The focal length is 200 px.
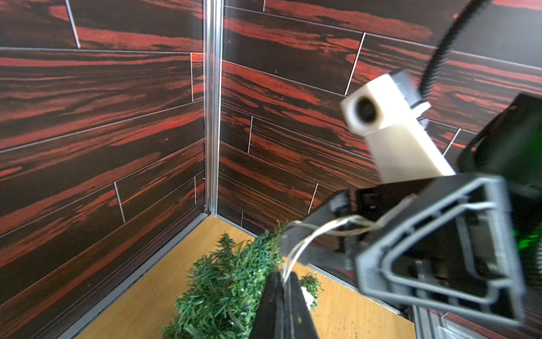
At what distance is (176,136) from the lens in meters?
0.53

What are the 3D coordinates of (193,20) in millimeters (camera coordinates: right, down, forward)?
(-174, -313, 462)

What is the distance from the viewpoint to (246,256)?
0.20 metres

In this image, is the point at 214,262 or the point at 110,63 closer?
the point at 214,262

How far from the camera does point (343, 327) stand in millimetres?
514

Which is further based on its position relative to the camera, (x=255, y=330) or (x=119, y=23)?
(x=119, y=23)

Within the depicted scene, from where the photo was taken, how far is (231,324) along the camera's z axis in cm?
20.7

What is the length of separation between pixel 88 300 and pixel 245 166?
463mm

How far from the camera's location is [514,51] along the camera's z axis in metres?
0.31

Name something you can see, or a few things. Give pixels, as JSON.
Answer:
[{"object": "pale wire", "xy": [311, 235]}]

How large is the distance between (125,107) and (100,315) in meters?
0.43

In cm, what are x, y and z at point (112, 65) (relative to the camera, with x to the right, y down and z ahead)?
(-26.4, -16.3, 34.9)

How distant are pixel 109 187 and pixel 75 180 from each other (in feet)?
0.20

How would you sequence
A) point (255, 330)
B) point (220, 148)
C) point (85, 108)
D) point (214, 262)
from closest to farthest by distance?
1. point (255, 330)
2. point (214, 262)
3. point (85, 108)
4. point (220, 148)

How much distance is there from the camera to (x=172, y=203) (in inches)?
23.79

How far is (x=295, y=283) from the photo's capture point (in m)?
0.08

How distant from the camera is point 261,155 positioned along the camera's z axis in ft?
1.99

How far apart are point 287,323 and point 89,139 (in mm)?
436
